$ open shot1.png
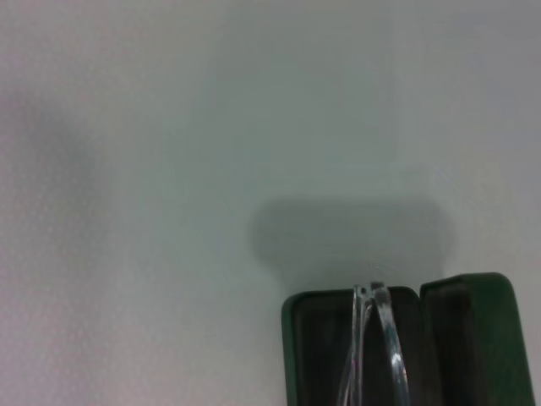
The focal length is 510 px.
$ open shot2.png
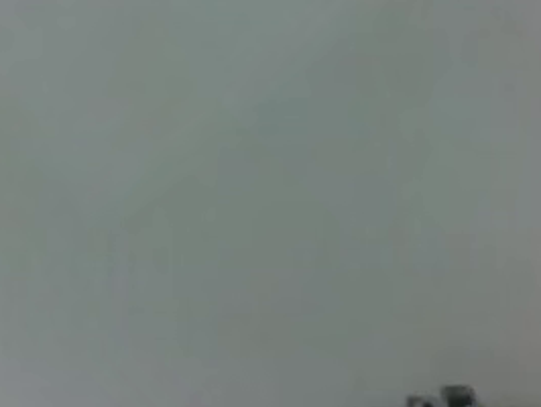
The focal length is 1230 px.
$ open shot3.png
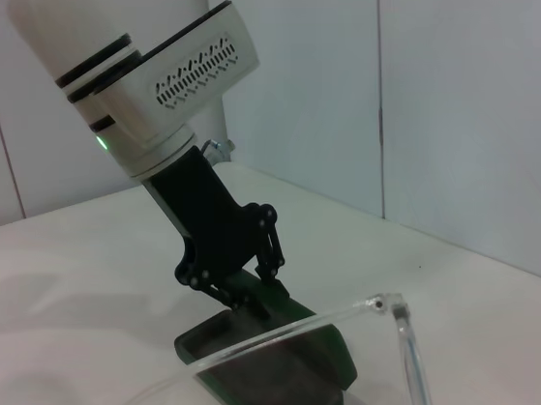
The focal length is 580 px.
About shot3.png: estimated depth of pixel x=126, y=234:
0.85 m.
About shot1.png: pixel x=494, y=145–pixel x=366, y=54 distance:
0.10 m.
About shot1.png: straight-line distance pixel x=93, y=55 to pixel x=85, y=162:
0.06 m.
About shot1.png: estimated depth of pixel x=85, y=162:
0.24 m.
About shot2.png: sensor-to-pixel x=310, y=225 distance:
0.27 m.
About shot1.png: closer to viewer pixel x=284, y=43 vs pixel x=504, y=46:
Pixel x=284, y=43.
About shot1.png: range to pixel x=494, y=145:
0.32 m.
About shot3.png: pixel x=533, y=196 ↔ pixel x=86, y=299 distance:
0.51 m.
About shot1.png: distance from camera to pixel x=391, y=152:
0.30 m.
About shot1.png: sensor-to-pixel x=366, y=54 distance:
0.31 m.
